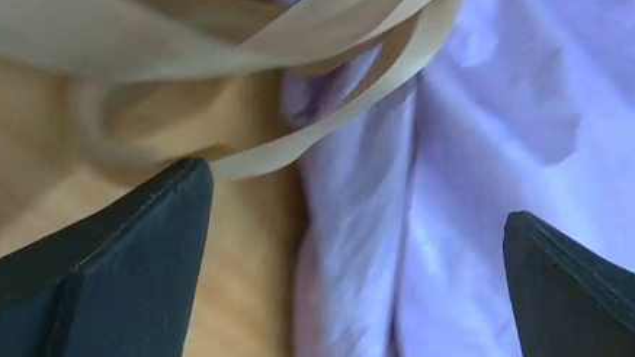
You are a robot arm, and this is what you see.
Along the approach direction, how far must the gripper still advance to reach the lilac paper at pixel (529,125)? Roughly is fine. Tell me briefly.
Around 0.04 meters forward.
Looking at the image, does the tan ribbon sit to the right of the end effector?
No
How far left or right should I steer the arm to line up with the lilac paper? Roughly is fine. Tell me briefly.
Should be 0.05 meters right.
